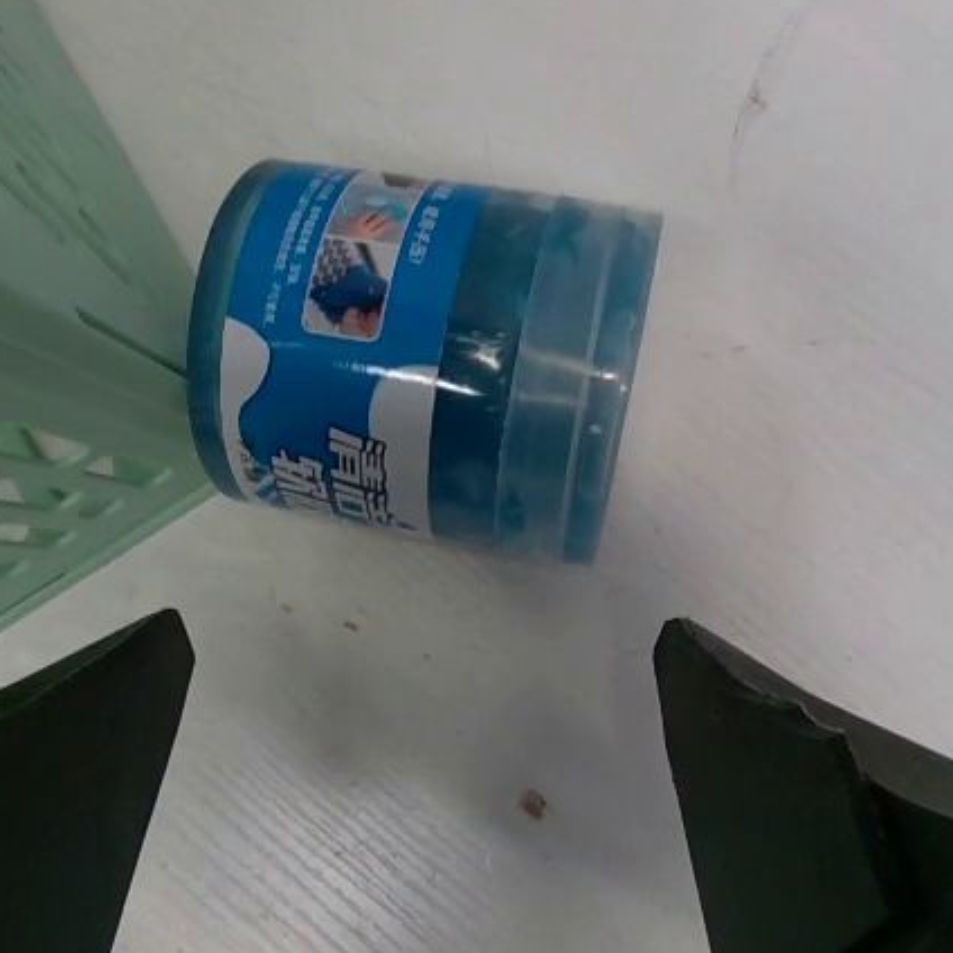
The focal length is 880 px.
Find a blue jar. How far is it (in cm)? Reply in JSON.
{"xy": [414, 347], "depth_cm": 13.3}
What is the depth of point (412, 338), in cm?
13.3
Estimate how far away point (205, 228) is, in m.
0.205
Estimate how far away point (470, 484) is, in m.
0.140
